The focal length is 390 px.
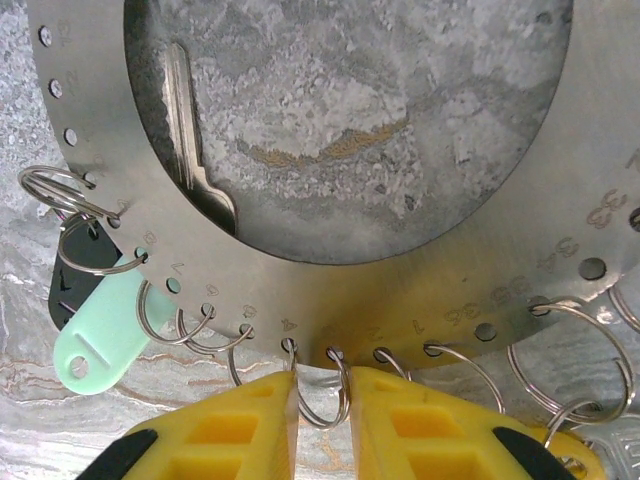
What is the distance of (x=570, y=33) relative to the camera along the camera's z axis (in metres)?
0.065

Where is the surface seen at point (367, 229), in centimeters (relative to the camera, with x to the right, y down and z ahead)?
(1.0, -0.2, 8.8)

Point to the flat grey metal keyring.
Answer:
[479,261]

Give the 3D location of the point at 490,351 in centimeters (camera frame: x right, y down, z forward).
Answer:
(3.5, 2.3, 8.1)

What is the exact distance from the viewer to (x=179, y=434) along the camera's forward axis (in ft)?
0.210

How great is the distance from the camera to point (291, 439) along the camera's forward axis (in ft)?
0.272

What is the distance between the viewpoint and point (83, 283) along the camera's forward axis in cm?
12.1

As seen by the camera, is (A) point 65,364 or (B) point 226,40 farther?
(A) point 65,364

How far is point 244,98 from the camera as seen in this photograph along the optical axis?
89 mm

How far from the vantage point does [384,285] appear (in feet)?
0.276

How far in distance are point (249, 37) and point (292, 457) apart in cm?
9.1

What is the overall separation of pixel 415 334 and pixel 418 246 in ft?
0.064

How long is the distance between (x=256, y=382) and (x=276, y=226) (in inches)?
1.42

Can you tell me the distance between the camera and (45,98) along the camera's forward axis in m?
0.097

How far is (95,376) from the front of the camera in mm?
106

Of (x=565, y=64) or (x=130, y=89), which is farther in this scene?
(x=130, y=89)

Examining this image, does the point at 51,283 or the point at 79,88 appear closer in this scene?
the point at 79,88
